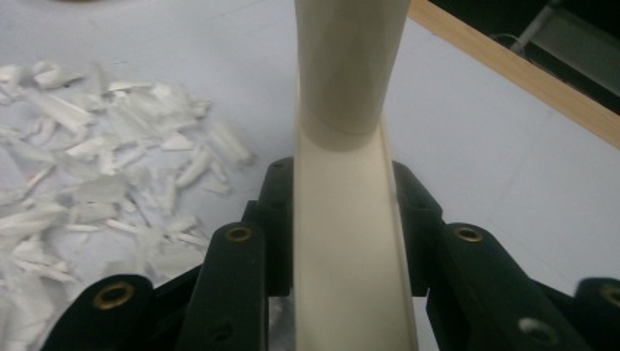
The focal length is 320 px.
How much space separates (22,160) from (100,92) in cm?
5.4

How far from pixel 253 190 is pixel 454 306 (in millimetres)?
119

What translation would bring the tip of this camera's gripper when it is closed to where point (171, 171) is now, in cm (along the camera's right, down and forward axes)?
(-7.9, -0.8, 5.0)

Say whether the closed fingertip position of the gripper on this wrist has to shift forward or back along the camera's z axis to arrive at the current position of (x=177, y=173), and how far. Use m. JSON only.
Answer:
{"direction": "forward", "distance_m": 0.050}

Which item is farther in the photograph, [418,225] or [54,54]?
[54,54]

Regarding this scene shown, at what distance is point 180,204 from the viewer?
15.4cm

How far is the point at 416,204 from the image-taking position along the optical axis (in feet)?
0.275

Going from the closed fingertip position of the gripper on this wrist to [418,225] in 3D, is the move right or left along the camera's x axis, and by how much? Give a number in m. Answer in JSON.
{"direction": "right", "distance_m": 0.019}

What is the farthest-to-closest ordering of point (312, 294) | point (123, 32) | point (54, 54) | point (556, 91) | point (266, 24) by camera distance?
1. point (556, 91)
2. point (266, 24)
3. point (123, 32)
4. point (54, 54)
5. point (312, 294)

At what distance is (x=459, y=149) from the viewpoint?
21.5 centimetres

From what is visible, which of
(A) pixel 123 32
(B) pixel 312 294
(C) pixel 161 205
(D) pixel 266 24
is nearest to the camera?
(B) pixel 312 294

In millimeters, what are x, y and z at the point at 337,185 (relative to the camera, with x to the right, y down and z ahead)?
(8, 3, 88)

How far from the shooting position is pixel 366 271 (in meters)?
0.074

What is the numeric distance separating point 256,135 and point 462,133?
14.5 cm

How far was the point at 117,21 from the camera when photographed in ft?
0.715

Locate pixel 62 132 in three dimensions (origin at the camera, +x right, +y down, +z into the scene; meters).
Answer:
(-0.125, -0.022, 0.159)

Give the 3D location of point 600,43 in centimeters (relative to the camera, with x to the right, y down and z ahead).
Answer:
(104.9, -47.7, 114.2)

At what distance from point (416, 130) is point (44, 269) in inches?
8.28

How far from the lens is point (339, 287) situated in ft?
0.237

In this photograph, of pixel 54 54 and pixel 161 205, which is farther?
pixel 54 54

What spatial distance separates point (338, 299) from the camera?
0.071m

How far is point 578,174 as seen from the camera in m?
0.226

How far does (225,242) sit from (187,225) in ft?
0.291

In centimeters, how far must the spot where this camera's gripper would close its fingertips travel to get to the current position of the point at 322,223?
3.2

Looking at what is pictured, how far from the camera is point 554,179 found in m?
0.219

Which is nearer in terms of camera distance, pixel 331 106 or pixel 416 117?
pixel 331 106

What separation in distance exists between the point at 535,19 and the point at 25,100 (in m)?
1.586
